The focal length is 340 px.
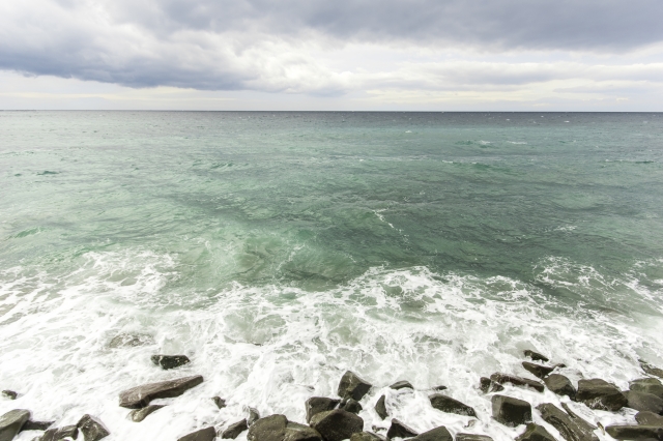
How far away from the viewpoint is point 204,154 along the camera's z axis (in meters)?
49.4

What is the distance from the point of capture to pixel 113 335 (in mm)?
10539

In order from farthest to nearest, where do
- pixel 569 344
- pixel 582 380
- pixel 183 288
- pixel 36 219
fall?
pixel 36 219 → pixel 183 288 → pixel 569 344 → pixel 582 380

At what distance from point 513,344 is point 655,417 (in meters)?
3.29

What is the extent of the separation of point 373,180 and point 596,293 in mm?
20958

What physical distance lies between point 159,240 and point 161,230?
1691 mm

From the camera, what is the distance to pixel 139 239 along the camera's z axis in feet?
59.1

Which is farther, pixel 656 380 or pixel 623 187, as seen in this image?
pixel 623 187

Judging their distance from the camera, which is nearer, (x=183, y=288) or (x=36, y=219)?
(x=183, y=288)

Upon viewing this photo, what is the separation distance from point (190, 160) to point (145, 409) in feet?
132

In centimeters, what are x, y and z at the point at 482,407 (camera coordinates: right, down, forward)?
(356, 441, 801)

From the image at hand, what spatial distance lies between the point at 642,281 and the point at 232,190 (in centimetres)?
2611

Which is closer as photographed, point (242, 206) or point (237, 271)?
point (237, 271)

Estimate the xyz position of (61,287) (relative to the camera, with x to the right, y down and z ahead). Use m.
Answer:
(-10.57, 2.62, 13.30)

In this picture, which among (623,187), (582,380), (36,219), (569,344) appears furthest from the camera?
(623,187)

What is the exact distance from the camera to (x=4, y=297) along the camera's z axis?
12.4 metres

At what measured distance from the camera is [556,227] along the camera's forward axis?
1961cm

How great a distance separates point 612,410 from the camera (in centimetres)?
784

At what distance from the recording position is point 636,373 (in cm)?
911

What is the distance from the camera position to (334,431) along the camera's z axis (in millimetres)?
7117

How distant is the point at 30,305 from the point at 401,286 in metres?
13.5

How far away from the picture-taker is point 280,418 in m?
7.37

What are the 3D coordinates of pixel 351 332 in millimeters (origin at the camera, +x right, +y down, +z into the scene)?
(643, 3578, 10805)
